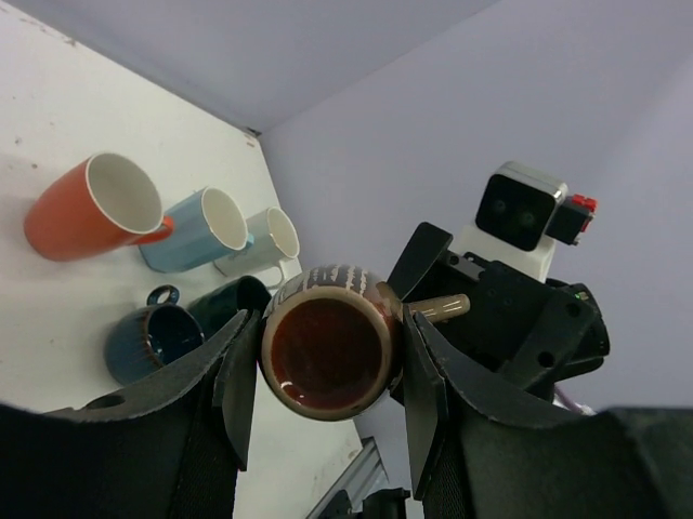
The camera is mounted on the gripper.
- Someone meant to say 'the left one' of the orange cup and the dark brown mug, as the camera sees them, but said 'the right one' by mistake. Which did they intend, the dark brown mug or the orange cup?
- the orange cup
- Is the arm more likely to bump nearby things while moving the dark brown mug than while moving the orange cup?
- no
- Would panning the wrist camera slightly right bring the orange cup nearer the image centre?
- no
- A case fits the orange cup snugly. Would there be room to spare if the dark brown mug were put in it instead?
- yes
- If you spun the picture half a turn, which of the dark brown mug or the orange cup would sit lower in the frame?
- the orange cup
